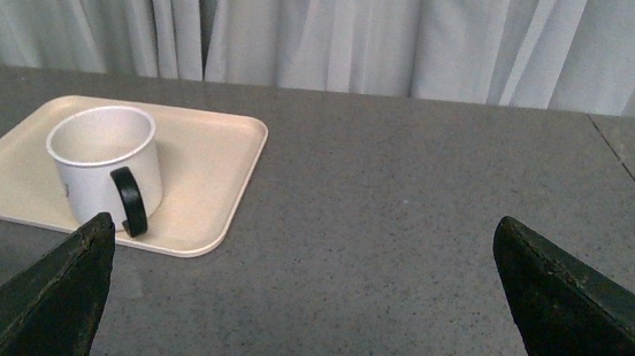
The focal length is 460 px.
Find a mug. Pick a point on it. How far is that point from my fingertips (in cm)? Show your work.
Where the fingertips would meet: at (303, 228), depth: about 10.0 cm
Mug: at (101, 148), depth: about 46.3 cm
Ahead = object depth - fingertip depth = 46.3 - 10.0 = 36.3 cm
Right of the fingertips: about -17.5 cm
Down from the fingertips: about 0.0 cm
Straight-line distance = sqrt(ahead^2 + right^2 + down^2) = sqrt(36.3^2 + (-17.5)^2 + 0.0^2) = 40.3 cm
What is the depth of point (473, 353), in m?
0.32
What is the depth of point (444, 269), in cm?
38.8
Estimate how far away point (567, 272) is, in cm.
7.9
